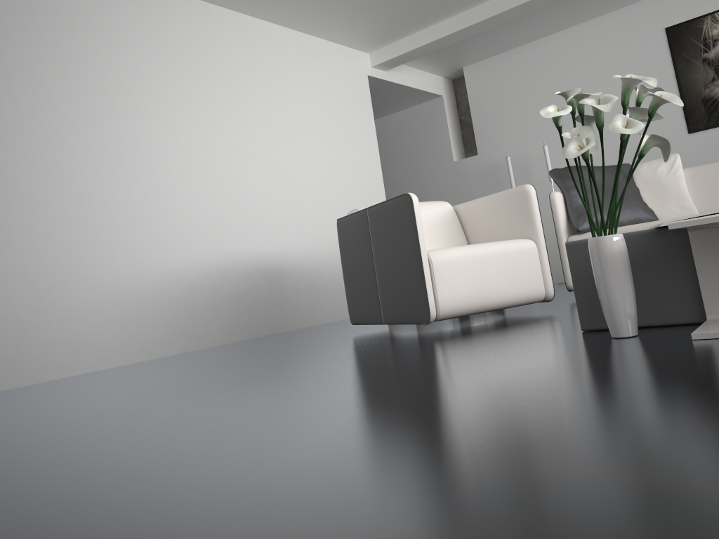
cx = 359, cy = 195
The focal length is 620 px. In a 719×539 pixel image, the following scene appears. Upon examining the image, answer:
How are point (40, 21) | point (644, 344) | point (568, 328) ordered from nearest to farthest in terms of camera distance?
1. point (644, 344)
2. point (568, 328)
3. point (40, 21)

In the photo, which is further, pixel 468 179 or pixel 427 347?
pixel 468 179

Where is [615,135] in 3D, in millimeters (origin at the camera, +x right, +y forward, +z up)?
(2448, 5913, 577)

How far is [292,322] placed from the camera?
465 centimetres

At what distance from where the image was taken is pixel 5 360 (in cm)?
312

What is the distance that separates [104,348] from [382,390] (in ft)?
8.17

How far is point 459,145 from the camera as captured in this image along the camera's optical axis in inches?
283

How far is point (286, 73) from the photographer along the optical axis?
515 cm

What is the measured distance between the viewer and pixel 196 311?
4.02 m

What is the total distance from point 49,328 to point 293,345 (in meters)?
1.31

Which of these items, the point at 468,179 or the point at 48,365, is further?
the point at 468,179

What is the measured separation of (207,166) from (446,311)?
2225mm

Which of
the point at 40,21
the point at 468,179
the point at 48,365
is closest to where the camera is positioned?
the point at 48,365

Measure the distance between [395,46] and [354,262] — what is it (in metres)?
3.12

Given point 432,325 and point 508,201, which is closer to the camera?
point 432,325

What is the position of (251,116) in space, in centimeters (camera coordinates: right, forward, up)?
(-83, 474, 61)

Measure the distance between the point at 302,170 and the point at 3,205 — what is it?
2.31 m

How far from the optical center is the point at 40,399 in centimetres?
245

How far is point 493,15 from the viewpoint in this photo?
17.4 ft

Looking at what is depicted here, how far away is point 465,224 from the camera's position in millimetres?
3655

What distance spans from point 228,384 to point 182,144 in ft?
8.00

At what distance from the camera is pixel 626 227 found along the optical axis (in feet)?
11.5

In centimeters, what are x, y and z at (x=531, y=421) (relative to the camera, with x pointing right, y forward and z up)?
(30, 106, -39)
